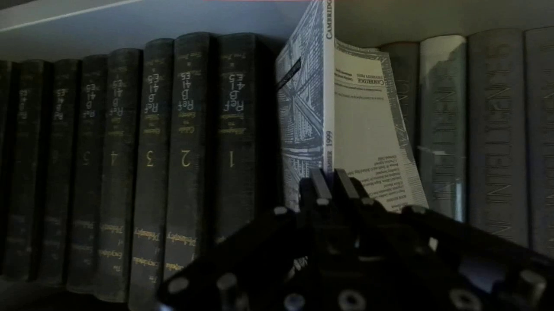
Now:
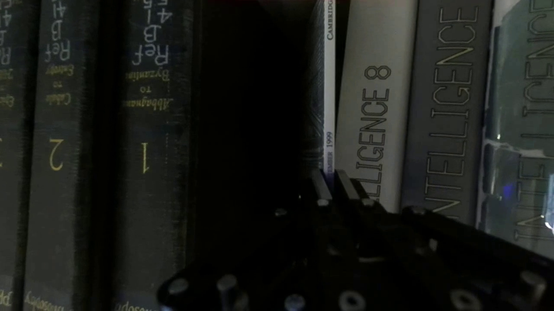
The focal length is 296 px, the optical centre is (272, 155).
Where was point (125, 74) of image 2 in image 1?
[220, 115]
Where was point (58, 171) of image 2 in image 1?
[187, 167]
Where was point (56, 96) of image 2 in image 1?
[185, 128]
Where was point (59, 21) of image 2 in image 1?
[187, 90]
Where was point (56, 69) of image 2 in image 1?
[185, 114]
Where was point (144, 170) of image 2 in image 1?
[231, 165]
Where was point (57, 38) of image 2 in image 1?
[185, 98]
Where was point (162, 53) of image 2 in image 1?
[240, 105]
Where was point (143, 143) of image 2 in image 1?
[231, 151]
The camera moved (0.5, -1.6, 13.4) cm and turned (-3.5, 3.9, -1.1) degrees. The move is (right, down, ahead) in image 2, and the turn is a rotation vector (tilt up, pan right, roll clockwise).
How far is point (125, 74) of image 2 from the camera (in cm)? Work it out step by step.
Match in image 1: (220, 115)
Lens distortion: small
With the camera's turn undone = (220, 115) rotated by (3.5, -3.9, 1.1) degrees = (199, 94)
Disparity in x = 199 - 125 = 74 px
Pixels from centre = 199 - 272 = -73 px
Depth = (focal length × move right - pixels from centre × move ahead) / disparity = (296 × 0.5 - (-73) × 13.4) / 74 = (148 - (-978.2)) / 74 = 1126.2 / 74 = 15.2 cm
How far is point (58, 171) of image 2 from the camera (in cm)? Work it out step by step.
Match in image 1: (187, 167)
Lens distortion: small
With the camera's turn undone = (187, 167) rotated by (3.5, -3.9, 1.1) degrees = (165, 147)
Disparity in x = 165 - 58 = 107 px
Pixels from centre = 165 - 272 = -107 px
Depth = (focal length × move right - pixels from centre × move ahead) / disparity = (296 × 0.5 - (-107) × 13.4) / 107 = (148 - (-1433.8)) / 107 = 1581.8 / 107 = 14.8 cm
